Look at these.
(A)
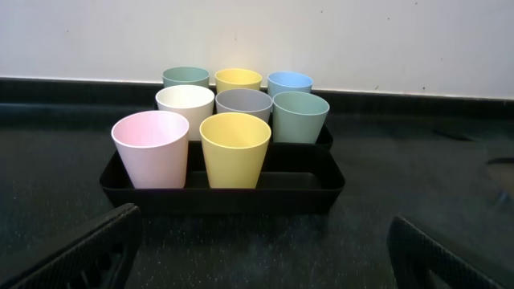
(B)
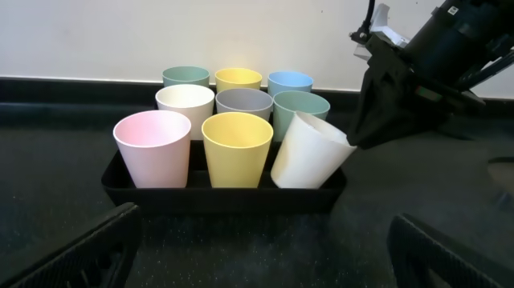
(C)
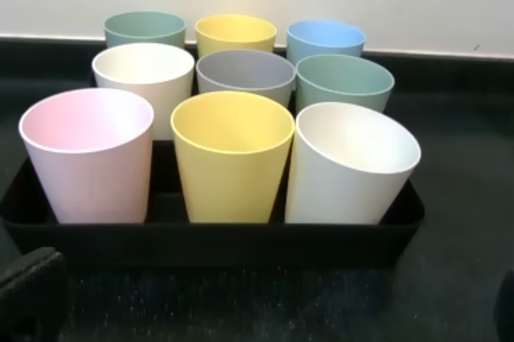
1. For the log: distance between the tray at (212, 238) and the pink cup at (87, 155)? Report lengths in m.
~0.085 m
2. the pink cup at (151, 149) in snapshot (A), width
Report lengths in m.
~0.065 m
